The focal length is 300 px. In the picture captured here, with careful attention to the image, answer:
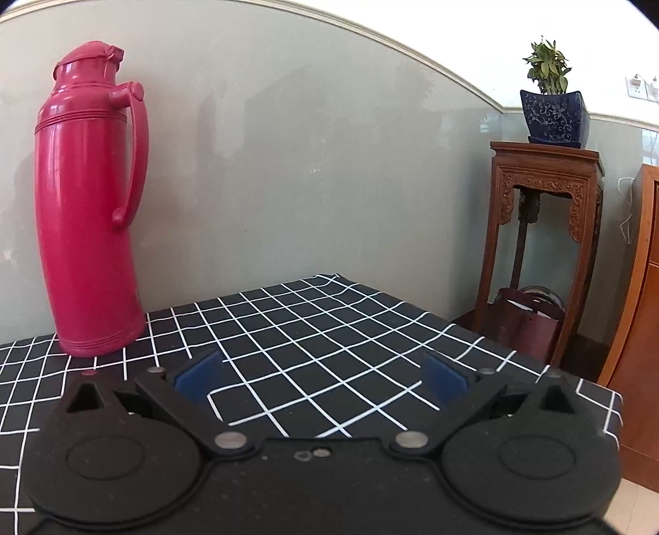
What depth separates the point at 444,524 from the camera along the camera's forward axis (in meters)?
0.033

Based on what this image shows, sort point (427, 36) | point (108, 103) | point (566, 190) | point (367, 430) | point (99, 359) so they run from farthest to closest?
point (427, 36) → point (566, 190) → point (99, 359) → point (108, 103) → point (367, 430)

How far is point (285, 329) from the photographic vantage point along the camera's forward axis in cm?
37.5

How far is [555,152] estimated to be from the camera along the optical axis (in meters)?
0.539

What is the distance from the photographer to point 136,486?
1.45 inches

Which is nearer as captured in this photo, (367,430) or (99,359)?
(367,430)

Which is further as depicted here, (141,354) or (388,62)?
(388,62)

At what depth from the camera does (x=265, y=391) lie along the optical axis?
25.8 cm

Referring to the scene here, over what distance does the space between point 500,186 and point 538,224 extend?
1.465ft

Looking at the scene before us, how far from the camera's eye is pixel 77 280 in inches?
10.26

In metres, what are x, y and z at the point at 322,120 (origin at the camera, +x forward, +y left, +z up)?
(0.520, 0.002, 0.299)

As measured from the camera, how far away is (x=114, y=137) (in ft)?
0.848

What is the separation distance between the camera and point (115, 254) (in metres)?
0.291

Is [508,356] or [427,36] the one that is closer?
[508,356]

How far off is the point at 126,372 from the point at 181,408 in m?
0.270

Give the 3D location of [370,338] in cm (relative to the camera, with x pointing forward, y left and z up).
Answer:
(35.1, -5.5, -6.9)

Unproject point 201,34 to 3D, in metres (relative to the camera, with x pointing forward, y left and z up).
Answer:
(0.346, 0.197, 0.396)

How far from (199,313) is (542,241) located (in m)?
1.161

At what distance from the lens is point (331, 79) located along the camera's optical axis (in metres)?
0.506

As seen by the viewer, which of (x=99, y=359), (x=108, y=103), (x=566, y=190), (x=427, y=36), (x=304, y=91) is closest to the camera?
(x=108, y=103)

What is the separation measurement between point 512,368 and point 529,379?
2.4 centimetres

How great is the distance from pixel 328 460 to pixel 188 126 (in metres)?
0.478

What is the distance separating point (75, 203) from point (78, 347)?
165mm
